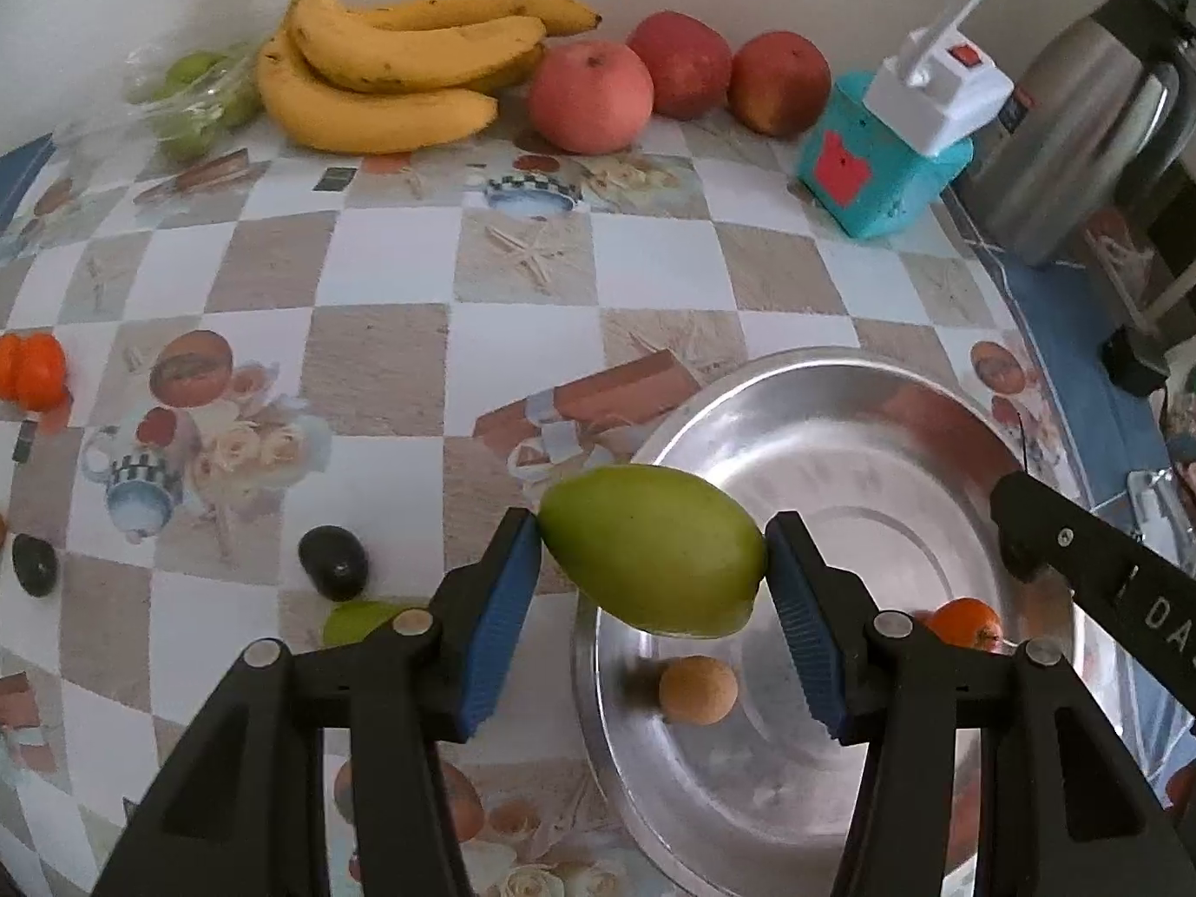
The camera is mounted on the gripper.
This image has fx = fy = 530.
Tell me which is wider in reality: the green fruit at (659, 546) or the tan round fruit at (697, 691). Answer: the green fruit
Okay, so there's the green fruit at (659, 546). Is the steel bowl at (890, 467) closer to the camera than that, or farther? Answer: farther
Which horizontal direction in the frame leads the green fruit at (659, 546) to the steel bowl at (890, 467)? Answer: right
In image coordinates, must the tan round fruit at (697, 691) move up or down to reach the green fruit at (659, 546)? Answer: up
